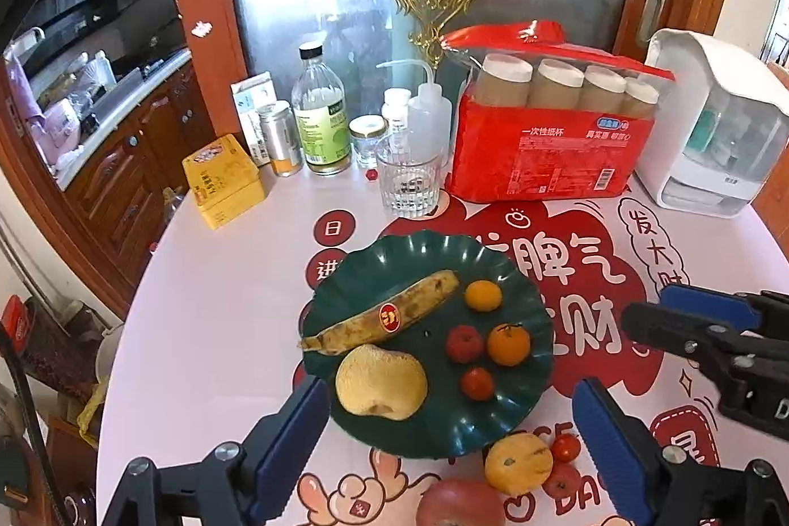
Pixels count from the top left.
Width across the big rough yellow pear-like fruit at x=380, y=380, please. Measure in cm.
7.3 centimeters
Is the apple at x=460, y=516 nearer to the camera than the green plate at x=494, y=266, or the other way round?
the apple
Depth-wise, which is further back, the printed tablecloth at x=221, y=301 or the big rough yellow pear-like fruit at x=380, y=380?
the printed tablecloth
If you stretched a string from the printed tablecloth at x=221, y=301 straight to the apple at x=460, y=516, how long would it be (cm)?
34.5 centimeters
